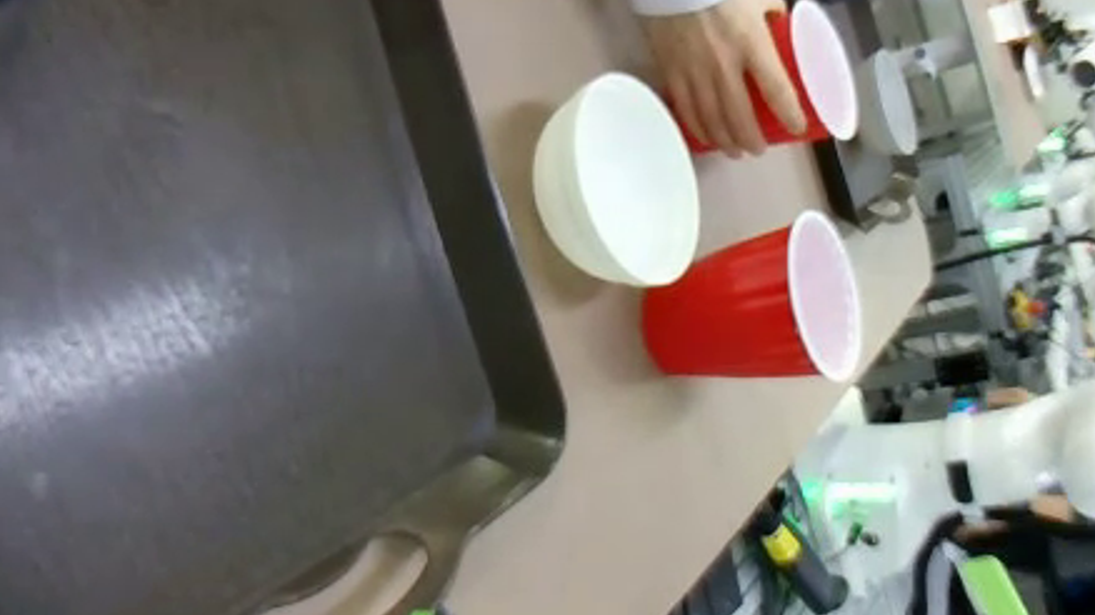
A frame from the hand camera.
Q: width of the cup near <771, 306> less than 4 cm? (yes/no)
A: No.
Q: In the frame, is the cup near <771, 306> to the right or to the left of the tray near <203, 328>?
A: right
Q: Does the white bowl near <613, 173> need to move down or up in the image so that it reaches the cup near <771, 306>?
A: down
Q: In the picture, does the path from the tray near <203, 328> to the white bowl near <613, 173> go down or up?
A: up
Q: Using the cup near <771, 306> as the baseline, is the tray near <203, 328> closer to the camera or farther from it?
A: closer
Q: Depth from the camera, the white bowl near <613, 173> as reference: is the tray near <203, 328> farther or closer?
A: closer
